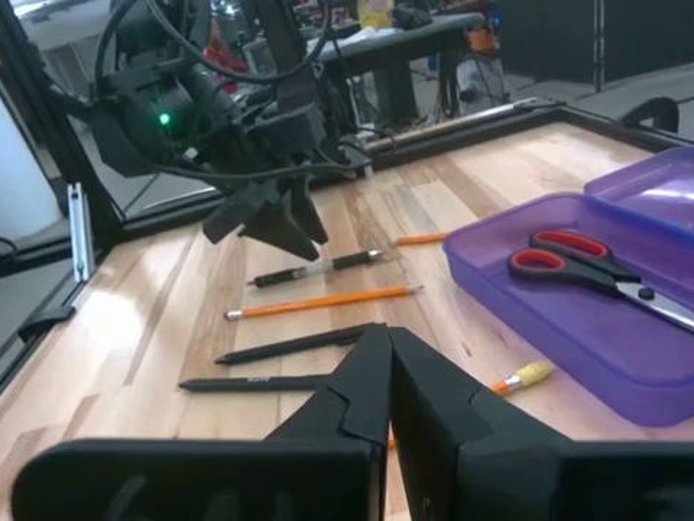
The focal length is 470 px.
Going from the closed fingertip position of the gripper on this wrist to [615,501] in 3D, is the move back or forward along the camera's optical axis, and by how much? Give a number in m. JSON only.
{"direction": "back", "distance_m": 0.073}

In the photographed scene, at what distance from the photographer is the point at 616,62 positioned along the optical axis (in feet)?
11.38

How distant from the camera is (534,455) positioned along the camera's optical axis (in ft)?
0.14

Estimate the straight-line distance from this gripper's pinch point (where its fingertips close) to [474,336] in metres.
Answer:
0.26

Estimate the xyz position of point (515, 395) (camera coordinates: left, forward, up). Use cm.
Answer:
(-10.4, 29.1, -8.4)

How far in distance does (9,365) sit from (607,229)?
588 mm

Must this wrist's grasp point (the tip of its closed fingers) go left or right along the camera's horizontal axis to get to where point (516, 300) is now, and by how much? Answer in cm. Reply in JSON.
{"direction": "right", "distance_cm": 10.5}

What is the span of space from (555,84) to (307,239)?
4.02 meters

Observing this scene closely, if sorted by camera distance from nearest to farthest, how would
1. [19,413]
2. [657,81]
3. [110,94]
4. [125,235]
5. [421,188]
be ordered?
[110,94], [19,413], [421,188], [125,235], [657,81]

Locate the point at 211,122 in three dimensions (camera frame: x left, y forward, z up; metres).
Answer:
(0.117, 0.403, 0.119)

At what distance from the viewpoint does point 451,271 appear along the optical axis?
1.331 ft

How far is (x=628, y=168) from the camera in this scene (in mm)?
447

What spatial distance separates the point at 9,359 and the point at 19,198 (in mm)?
3784

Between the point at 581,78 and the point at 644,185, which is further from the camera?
the point at 581,78

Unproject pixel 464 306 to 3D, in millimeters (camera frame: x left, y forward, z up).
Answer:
(-96, 383, -37)

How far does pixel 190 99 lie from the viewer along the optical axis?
0.38 meters

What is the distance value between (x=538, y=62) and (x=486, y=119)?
3.76 metres

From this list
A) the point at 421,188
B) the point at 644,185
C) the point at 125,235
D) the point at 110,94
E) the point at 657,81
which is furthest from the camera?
the point at 657,81

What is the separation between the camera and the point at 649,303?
12.82 inches

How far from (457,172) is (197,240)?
376 mm

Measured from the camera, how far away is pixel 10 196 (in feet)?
11.58

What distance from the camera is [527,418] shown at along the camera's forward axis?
6.4 cm

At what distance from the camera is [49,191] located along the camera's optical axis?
11.857 feet

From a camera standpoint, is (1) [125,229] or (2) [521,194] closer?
(2) [521,194]

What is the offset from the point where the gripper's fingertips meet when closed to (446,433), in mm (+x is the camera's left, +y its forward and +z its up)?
(-4, -46, -4)

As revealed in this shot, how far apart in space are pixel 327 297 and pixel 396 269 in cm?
7.5

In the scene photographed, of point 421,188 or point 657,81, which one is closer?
point 421,188
